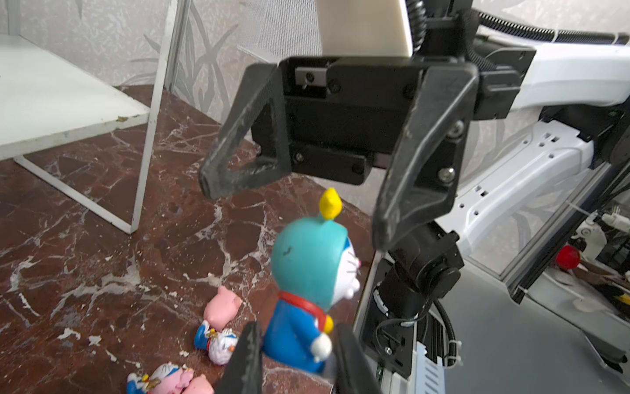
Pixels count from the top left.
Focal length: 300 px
Looking at this photo, is the pink-headgear figurine at <158, 382> or the white-headgear figurine at <217, 340> farther from where the picture was taken? Tell me briefly.
The white-headgear figurine, it's more distant.
Which has the larger distance to the camera, the spot at pixel <160, 292> or the spot at pixel <427, 137>? Tell me briefly.
The spot at pixel <160, 292> sits farther back.
What distance separates the pink-headgear figurine at <158, 382> from the white-headgear figurine at <217, 340>, in cm? Tell me briefly.
They're about 6.0 centimeters apart.
